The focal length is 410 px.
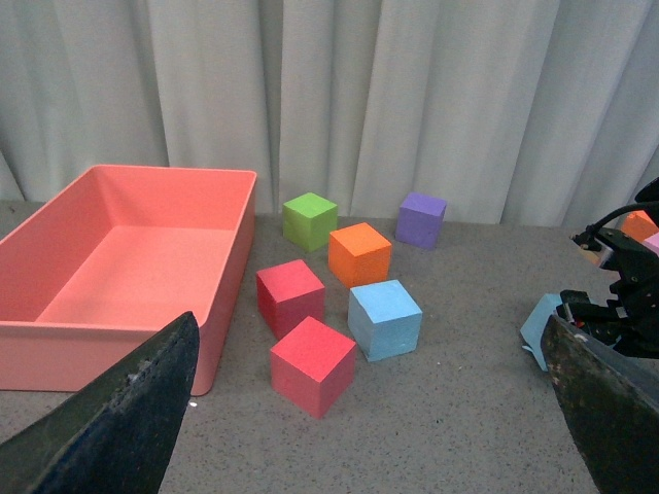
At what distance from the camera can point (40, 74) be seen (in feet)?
2.008

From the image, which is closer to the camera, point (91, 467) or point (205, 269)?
point (91, 467)

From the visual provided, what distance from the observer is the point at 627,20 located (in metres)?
0.547

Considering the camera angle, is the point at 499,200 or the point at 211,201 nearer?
the point at 211,201

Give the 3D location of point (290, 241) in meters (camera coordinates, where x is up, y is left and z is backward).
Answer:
(0.018, 0.059, -0.648)

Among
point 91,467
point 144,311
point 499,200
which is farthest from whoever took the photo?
point 499,200

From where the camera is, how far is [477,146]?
0.651 m

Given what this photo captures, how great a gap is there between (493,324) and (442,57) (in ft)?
1.259

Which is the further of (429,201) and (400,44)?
(429,201)

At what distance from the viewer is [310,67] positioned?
0.582 meters

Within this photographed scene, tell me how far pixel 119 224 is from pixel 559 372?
68.6 cm

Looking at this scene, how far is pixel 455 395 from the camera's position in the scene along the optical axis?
41.8cm

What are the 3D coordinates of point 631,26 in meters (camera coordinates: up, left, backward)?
(0.305, -0.408, -0.549)

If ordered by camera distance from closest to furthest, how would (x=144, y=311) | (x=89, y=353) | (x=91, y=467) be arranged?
(x=91, y=467), (x=89, y=353), (x=144, y=311)

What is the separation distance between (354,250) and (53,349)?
0.335 meters

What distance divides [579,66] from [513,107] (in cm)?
10.4

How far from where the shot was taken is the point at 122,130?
64.2 cm

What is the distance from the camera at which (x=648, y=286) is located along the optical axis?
32.9 centimetres

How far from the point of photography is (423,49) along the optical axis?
0.571 metres

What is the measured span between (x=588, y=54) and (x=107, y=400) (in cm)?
72.4

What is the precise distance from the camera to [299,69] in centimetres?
58.1

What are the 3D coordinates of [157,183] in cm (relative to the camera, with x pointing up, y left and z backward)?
(10.4, 25.8, -61.6)

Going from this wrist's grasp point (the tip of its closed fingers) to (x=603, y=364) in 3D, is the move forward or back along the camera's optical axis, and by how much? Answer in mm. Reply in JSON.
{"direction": "back", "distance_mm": 23}

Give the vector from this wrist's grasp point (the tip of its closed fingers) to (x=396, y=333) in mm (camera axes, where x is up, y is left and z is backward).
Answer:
(-68, -63, -339)

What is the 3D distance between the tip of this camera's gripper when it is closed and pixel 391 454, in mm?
309

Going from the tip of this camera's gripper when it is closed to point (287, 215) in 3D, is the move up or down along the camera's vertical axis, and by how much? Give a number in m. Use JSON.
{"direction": "up", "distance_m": 0.076}

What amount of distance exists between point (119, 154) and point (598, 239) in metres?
0.671
